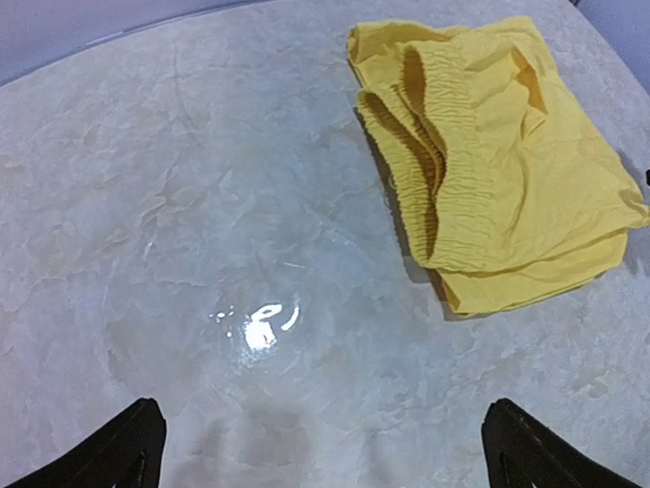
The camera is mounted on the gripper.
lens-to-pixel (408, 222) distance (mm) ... 271
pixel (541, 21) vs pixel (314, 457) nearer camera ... pixel (314, 457)
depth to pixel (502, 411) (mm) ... 87
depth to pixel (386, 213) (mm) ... 297
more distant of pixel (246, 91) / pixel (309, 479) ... pixel (246, 91)
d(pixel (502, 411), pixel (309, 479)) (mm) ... 184
